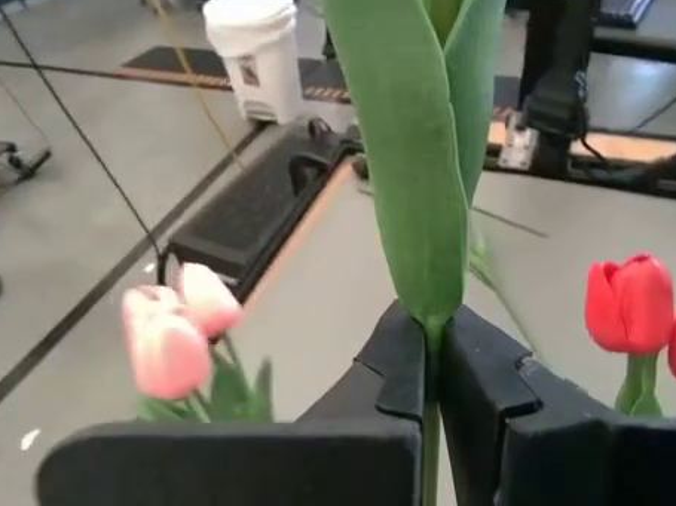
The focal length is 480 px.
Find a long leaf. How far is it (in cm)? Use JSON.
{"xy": [376, 15], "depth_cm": 7.7}
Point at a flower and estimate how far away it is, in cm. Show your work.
Position in the image: (630, 296)
Edge pixels: (629, 258), (629, 352)
Span in pixels = 352 − 258 = 94 px
True span ≈ 4.2 cm
Distance from the camera = focal length × true span ÷ span in pixels = 480 × 4.2 ÷ 94 = 21.4 cm
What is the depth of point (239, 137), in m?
2.644
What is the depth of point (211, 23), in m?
2.345
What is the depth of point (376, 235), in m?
0.733
